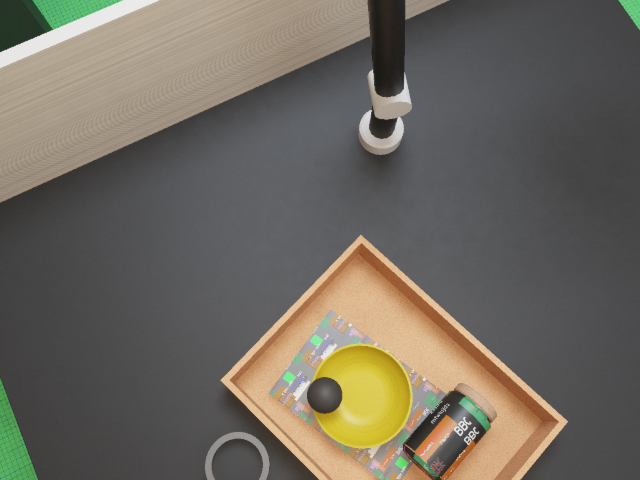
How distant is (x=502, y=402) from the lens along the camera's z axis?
100.8 cm

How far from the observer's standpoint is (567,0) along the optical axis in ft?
3.90

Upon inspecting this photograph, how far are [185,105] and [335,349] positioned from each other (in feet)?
1.55

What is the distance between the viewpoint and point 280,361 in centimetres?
102.3

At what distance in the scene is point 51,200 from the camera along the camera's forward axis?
109.3cm

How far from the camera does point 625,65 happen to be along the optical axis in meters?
1.16

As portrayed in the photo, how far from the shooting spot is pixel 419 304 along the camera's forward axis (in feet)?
3.35

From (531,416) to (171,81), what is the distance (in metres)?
0.75

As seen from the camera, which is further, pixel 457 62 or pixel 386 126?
pixel 457 62

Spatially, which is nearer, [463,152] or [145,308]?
[145,308]

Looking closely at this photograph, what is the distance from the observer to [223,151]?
1.11 meters

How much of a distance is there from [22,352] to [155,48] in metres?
0.52

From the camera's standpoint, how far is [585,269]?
3.491ft

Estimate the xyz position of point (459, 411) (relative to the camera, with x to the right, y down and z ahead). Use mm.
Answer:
(197, 243, 926)

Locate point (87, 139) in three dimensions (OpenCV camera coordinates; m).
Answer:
(-0.370, -0.160, 1.042)

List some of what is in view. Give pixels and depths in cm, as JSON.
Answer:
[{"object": "jar", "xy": [450, 432], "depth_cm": 91.5}]

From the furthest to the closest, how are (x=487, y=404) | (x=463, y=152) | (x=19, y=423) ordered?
(x=463, y=152) → (x=19, y=423) → (x=487, y=404)

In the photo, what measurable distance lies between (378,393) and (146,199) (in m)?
0.49
